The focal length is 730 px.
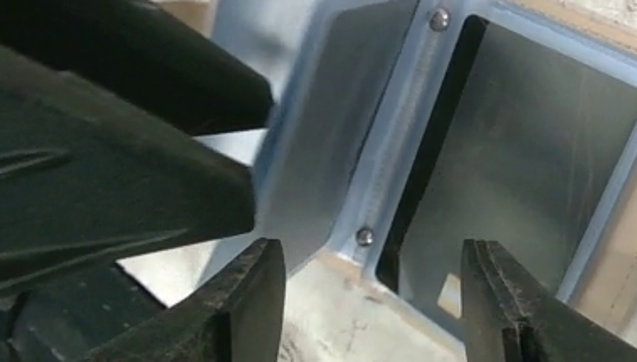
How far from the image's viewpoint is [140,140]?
0.136 metres

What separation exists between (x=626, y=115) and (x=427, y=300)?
0.280 ft

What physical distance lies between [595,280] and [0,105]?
0.141 m

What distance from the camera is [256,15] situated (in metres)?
0.220

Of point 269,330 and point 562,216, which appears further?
point 562,216

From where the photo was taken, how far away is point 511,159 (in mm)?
193

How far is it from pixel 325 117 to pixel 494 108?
0.150ft

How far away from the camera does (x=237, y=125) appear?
0.182 m

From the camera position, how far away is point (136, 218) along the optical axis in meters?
0.145

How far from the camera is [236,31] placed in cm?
22.4

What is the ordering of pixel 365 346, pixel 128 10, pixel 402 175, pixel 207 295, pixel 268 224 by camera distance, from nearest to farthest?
pixel 207 295
pixel 128 10
pixel 268 224
pixel 402 175
pixel 365 346

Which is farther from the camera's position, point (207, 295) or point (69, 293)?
point (69, 293)

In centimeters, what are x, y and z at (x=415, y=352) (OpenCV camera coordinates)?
(3.1, 5.4, 22.9)

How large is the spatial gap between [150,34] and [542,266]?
11.5 cm

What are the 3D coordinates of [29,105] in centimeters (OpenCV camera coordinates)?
(-4.9, -1.3, 13.0)

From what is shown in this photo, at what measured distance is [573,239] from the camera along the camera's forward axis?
182mm

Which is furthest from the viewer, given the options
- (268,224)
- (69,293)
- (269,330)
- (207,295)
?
(69,293)

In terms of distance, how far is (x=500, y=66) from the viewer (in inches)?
7.47

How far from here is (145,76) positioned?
17.6 centimetres

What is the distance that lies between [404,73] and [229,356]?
126 millimetres

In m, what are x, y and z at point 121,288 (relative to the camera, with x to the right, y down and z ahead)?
(-0.084, 0.046, 0.329)

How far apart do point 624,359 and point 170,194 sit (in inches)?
3.52
